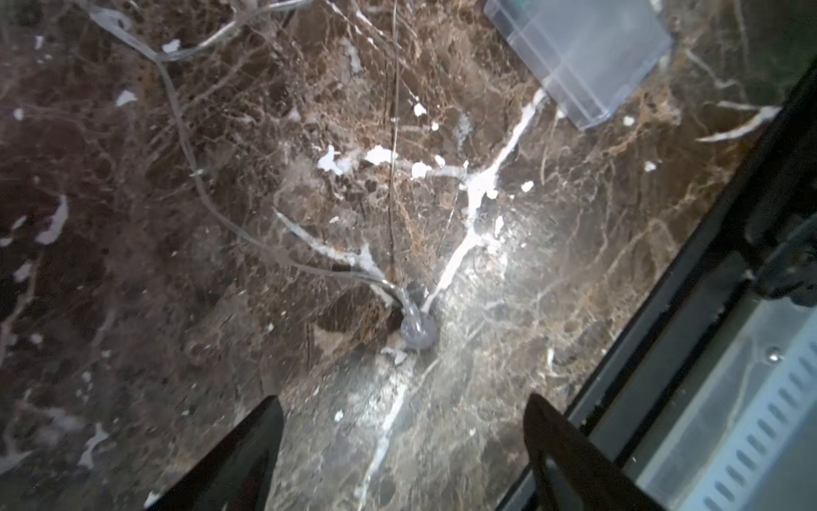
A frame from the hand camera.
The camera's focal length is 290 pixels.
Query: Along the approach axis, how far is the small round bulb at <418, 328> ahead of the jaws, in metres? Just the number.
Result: 0.050
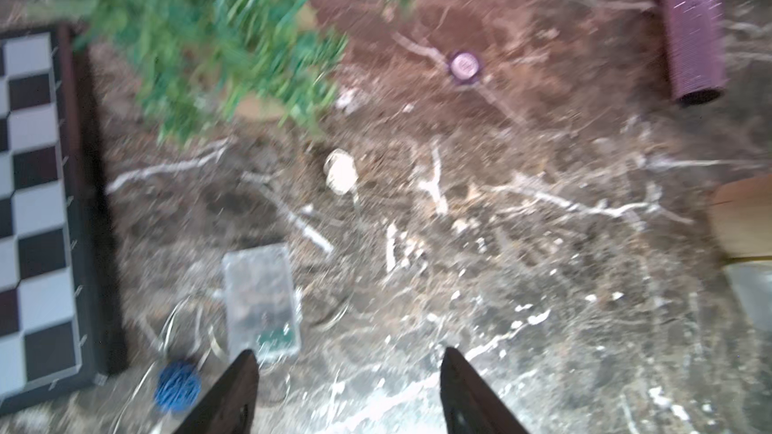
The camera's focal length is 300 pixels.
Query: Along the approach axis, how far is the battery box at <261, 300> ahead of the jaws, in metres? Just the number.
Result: 0.111
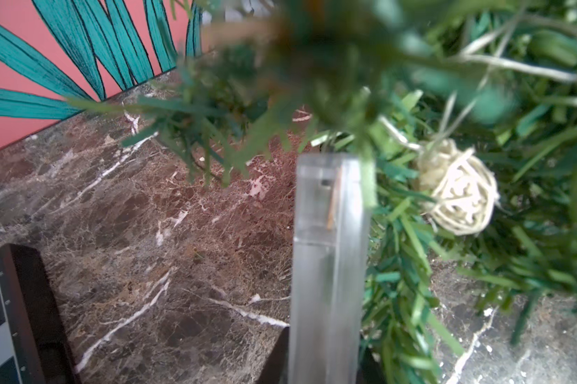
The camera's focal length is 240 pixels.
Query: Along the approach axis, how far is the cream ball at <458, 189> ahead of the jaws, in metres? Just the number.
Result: 0.012
